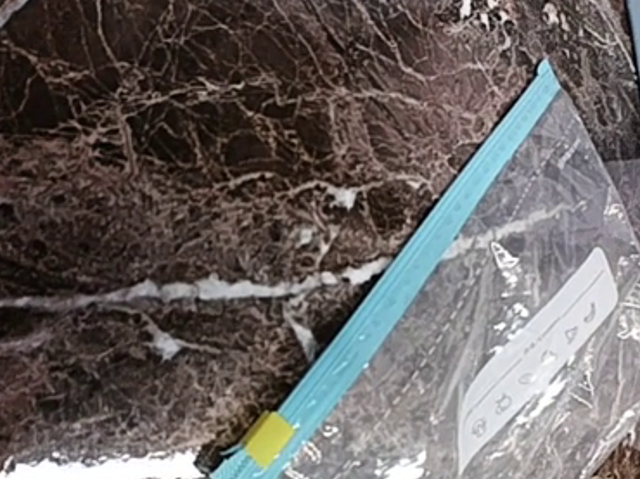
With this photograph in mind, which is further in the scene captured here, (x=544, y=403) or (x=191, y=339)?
(x=544, y=403)

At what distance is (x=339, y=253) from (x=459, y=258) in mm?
61

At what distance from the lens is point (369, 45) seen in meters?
0.19

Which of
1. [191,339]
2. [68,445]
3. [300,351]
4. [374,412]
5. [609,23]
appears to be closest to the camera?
[68,445]

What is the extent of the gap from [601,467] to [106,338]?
1.088ft

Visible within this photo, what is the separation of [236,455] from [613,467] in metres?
0.31

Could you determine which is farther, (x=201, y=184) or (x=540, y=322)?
(x=540, y=322)

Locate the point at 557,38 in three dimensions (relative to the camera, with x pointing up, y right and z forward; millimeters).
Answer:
(99, 120, 270)

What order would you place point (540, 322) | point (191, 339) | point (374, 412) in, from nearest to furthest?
1. point (191, 339)
2. point (374, 412)
3. point (540, 322)

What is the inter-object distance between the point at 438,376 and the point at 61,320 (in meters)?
0.14

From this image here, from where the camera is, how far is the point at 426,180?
8.14 inches

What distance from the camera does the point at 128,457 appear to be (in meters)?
0.14

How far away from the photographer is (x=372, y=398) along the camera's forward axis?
0.20 m

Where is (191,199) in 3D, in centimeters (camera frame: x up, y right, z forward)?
(1.0, -3.3, 14.9)

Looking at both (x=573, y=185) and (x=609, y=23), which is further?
(x=609, y=23)

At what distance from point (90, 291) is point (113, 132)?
0.04m

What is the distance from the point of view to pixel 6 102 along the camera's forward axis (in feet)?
0.39

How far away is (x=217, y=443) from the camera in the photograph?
15.7cm

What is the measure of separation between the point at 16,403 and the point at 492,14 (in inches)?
8.86

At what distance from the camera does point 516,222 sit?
0.809ft

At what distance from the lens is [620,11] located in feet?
1.08

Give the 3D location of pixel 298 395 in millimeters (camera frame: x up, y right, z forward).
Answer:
(-45, -6, 167)

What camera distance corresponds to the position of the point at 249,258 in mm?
161
